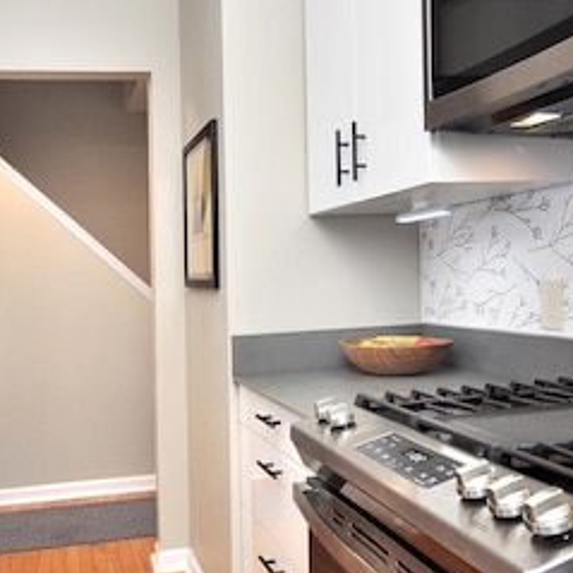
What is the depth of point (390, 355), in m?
2.004
